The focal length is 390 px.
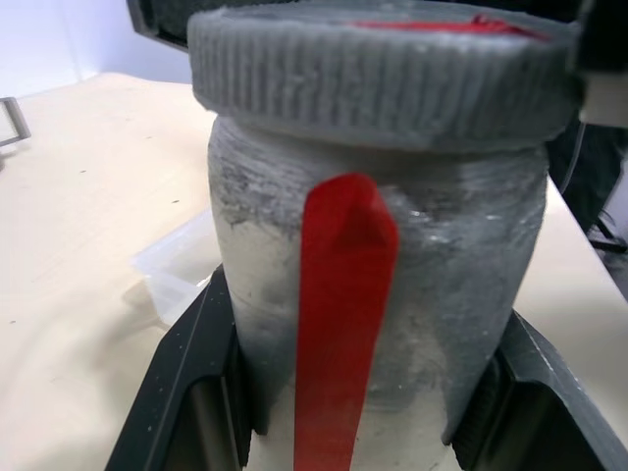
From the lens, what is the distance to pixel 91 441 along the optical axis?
0.174m

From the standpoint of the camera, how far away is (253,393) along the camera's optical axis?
0.066 meters

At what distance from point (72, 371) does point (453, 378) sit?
8.45 inches

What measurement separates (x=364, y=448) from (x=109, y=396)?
0.177 meters

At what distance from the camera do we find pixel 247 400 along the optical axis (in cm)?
6.8

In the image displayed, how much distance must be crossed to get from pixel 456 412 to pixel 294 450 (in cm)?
2.8

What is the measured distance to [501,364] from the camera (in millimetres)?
61

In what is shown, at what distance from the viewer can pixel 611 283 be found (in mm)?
281

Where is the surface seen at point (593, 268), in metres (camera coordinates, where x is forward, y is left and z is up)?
(0.294, -0.215, -0.024)

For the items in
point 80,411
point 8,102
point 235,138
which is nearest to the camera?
point 235,138

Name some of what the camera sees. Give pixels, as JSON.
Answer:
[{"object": "jar", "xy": [378, 294]}, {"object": "clear box", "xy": [176, 269]}]

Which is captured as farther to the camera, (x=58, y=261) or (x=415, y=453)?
(x=58, y=261)

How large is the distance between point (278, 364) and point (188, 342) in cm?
1.6

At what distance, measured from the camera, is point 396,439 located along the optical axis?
62 millimetres

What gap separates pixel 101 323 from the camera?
0.760ft

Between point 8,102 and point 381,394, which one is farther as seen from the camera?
point 8,102

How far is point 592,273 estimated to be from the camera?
29.0 centimetres

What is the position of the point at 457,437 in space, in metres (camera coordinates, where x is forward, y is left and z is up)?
(0.069, -0.026, -0.036)
